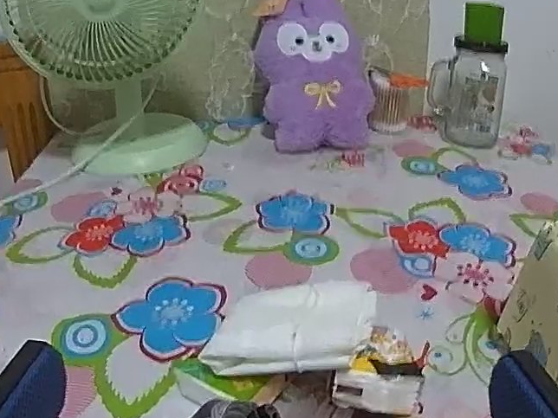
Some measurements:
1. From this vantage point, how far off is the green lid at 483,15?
Around 61.1 cm.
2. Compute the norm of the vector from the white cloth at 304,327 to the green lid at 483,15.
Approximately 50.8 cm.
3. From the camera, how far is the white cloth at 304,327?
Approximately 28.4 cm.
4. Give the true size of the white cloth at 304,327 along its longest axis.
I make the white cloth at 304,327 about 8.9 cm.
